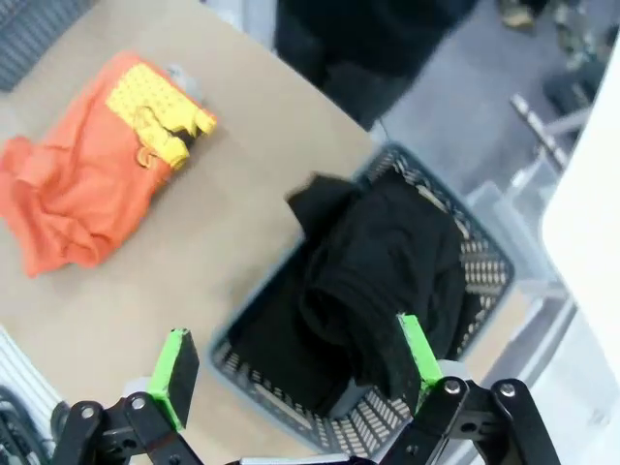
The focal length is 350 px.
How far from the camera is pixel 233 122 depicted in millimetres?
455

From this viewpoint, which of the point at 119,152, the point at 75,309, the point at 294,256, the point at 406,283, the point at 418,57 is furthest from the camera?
the point at 418,57

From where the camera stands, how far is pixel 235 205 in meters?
0.450

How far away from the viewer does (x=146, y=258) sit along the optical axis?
0.431 m

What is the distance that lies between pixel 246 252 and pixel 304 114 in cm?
20.4

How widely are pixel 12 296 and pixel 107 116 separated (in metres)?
0.315

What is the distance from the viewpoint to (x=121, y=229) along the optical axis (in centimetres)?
39.5

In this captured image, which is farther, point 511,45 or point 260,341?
point 511,45

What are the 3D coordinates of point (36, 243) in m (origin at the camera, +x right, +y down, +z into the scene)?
(-0.359, 0.003, 0.363)

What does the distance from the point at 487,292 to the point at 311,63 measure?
0.558 metres

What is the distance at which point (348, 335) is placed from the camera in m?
0.337

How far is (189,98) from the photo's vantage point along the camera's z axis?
1.244ft

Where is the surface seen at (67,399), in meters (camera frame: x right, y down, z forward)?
(-0.362, 0.236, 0.399)

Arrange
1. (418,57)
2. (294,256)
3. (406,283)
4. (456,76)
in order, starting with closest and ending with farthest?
1. (406,283)
2. (294,256)
3. (418,57)
4. (456,76)

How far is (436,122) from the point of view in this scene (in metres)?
1.477

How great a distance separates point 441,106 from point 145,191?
4.860 feet

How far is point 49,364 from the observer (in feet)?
1.309

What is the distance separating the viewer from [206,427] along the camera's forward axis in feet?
1.401

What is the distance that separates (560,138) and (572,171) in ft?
4.673

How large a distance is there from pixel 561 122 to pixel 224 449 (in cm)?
188.7

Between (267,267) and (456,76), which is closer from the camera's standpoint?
(267,267)

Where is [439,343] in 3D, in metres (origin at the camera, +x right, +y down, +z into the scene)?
(0.127, 0.100, 0.321)
